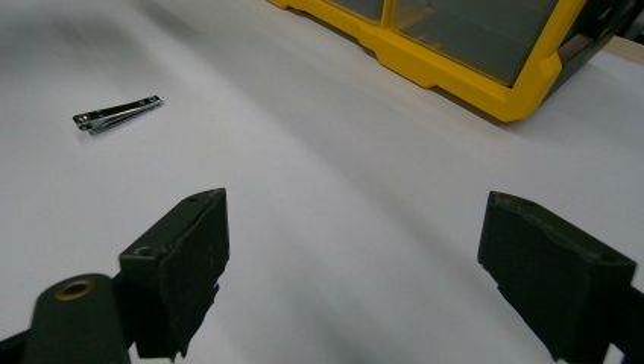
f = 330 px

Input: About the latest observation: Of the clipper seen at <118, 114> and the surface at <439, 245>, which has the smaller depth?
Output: The surface at <439, 245>
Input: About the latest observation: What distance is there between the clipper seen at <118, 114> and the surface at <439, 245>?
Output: 23.8 centimetres
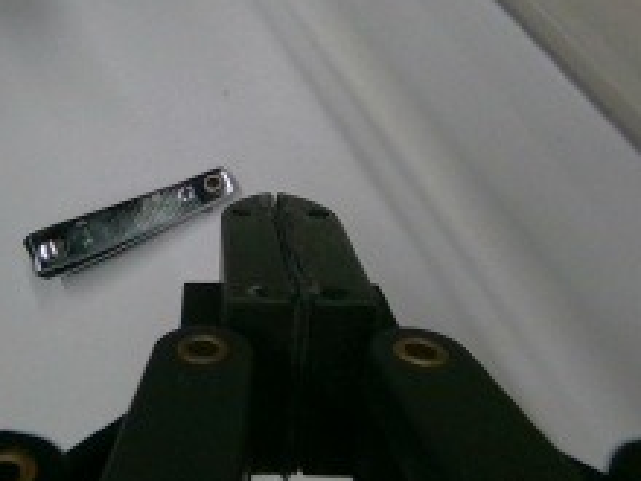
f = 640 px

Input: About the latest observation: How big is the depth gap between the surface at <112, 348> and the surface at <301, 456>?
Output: 8.4 centimetres
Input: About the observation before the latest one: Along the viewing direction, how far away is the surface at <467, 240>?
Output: 18.2 centimetres
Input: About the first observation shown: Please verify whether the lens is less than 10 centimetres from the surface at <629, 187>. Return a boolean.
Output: False
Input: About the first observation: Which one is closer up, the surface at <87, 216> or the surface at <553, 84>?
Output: The surface at <87, 216>
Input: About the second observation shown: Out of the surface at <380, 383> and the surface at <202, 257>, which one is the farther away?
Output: The surface at <202, 257>
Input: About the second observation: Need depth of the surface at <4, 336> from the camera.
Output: 16.2 centimetres
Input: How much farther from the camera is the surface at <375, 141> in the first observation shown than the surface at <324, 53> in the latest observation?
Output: 3.8 centimetres
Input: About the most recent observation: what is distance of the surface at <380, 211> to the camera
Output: 17.3 centimetres
